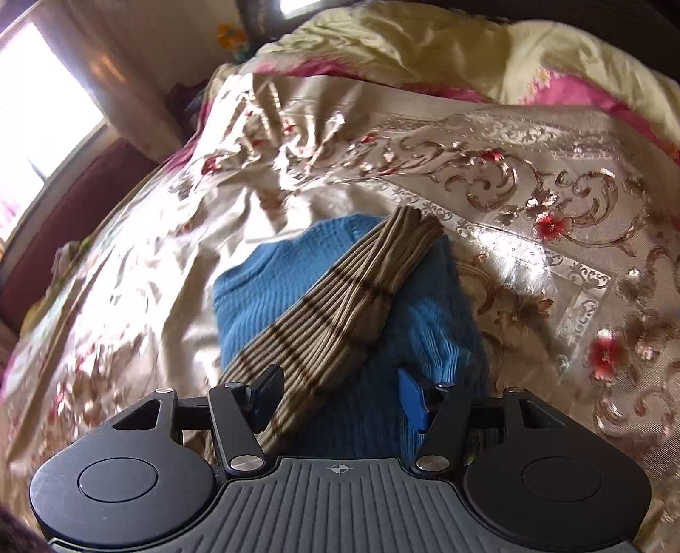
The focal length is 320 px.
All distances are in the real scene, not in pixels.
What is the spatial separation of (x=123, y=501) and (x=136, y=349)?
37.4cm

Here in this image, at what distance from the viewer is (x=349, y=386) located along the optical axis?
151 millimetres

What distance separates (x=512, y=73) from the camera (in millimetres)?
259

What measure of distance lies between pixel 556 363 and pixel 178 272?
43.1cm

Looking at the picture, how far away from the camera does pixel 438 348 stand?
0.144 meters

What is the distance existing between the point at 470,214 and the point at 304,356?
0.158 metres

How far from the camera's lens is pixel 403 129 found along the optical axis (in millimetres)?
326

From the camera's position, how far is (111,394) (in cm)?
31.9

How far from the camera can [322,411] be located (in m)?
0.149

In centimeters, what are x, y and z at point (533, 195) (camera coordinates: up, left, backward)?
(7.1, -13.6, -19.0)

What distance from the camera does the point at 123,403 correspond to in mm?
296

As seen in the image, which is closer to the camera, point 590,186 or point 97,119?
point 590,186

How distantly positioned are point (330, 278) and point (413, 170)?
149 millimetres

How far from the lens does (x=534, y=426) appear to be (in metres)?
0.071

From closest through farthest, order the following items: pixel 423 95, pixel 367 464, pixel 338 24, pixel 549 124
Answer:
pixel 367 464, pixel 549 124, pixel 423 95, pixel 338 24

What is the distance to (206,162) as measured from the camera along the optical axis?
1.992 ft

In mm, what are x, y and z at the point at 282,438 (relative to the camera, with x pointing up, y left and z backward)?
(-69, 29, -141)

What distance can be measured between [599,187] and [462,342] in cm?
14.6

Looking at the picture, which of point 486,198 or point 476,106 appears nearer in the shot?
point 486,198

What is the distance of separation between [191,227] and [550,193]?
0.492 meters

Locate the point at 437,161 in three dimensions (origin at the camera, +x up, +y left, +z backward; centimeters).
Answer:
(12.1, -8.6, -26.2)

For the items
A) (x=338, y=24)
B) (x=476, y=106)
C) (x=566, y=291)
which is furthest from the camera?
(x=338, y=24)
